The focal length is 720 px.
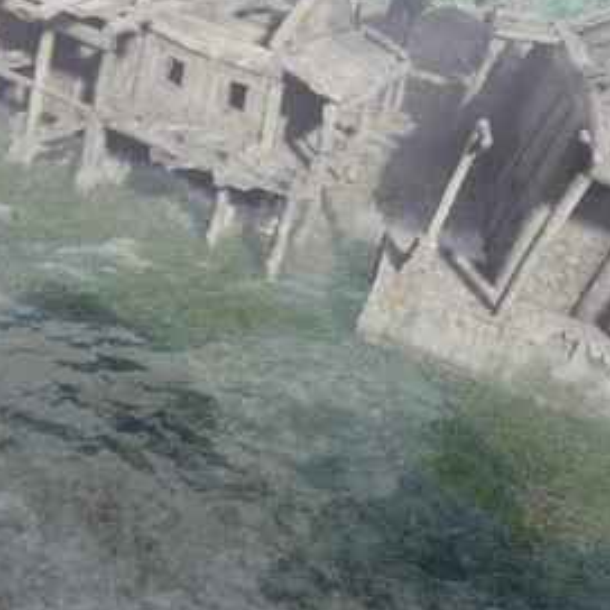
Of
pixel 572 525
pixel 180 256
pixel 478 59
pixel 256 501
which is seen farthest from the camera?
pixel 478 59

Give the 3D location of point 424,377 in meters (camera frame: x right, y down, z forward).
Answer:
(3.16, 1.91, 19.59)

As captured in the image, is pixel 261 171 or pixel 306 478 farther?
pixel 261 171

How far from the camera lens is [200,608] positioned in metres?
11.4

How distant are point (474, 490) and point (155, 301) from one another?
9146mm

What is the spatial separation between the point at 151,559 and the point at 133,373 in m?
5.18

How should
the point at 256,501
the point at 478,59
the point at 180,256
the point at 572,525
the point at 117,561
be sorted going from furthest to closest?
the point at 478,59 > the point at 180,256 > the point at 572,525 > the point at 256,501 > the point at 117,561

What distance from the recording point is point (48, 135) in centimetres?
2319

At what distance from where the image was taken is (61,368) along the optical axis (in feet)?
50.8

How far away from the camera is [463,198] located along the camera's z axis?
96.8 ft

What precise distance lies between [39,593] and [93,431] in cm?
389

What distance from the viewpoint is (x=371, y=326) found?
2076cm

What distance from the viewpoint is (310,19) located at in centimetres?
2402

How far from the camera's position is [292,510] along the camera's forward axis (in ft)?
46.0

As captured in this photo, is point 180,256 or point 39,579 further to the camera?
point 180,256

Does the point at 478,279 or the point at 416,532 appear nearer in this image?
the point at 416,532

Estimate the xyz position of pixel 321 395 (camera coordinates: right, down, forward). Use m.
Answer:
(0.36, 2.17, 17.58)

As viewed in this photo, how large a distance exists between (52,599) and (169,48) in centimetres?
1800

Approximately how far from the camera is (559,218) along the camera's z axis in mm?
19070

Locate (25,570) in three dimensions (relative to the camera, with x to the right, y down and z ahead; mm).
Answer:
(-4269, 4020, 10846)

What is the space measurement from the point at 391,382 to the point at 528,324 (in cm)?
482

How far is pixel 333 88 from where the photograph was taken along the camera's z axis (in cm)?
2199

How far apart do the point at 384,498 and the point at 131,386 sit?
5.91 metres
